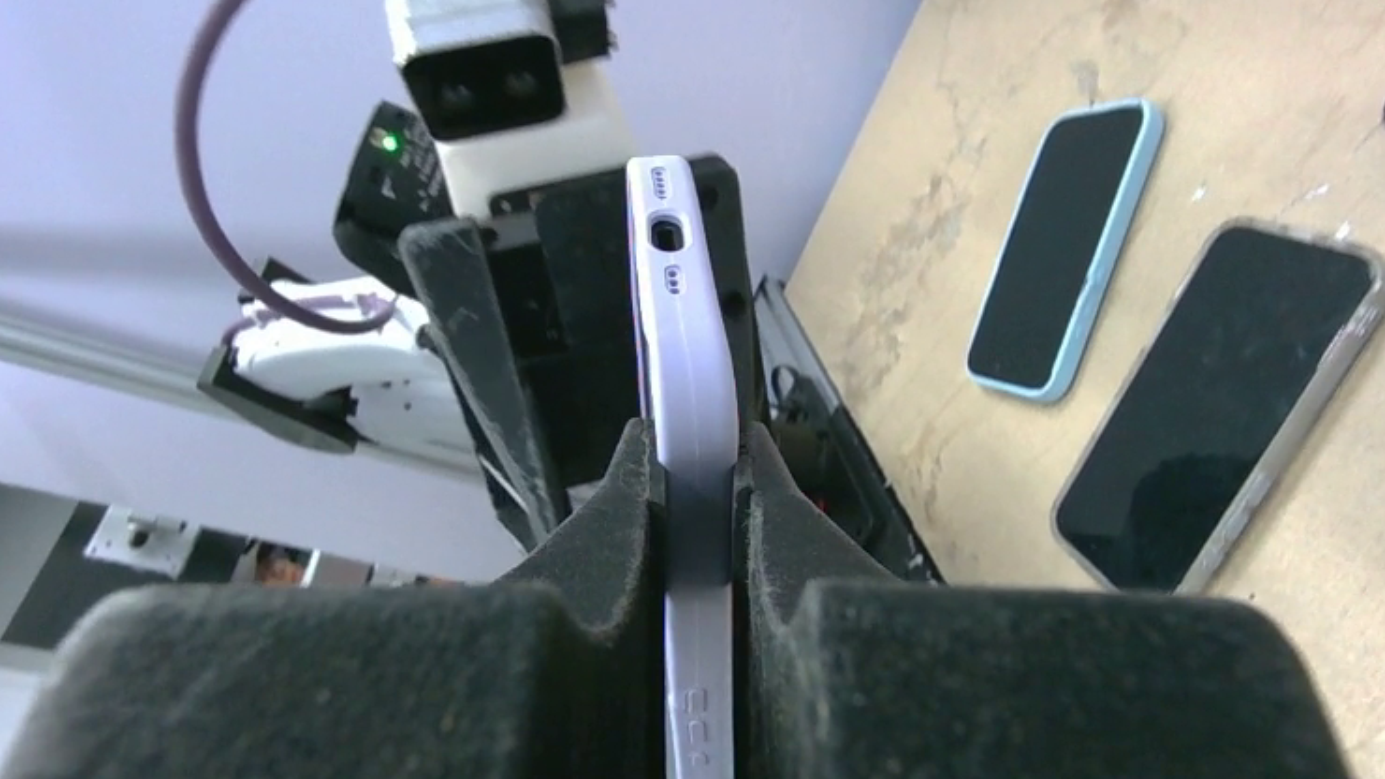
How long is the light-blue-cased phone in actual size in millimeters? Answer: 152
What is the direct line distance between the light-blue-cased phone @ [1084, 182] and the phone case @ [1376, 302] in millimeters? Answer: 161
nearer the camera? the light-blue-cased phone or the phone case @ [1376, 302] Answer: phone case
